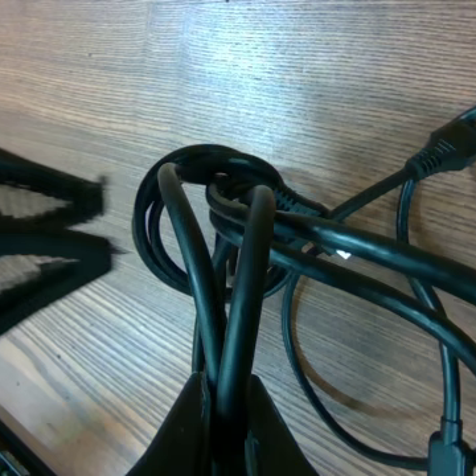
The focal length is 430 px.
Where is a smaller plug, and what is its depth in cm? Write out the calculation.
Pixel: (459, 144)
Edges: (435, 131), (461, 169)
Apparent size = √((461 − 435)² + (169 − 131)²) = 46 px
Physical size ≈ 2.2 cm
Depth = focal length × physical size ÷ apparent size = 430 × 2.2 ÷ 46 = 20.6 cm
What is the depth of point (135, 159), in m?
0.330
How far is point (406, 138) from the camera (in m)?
0.219
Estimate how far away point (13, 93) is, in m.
0.414
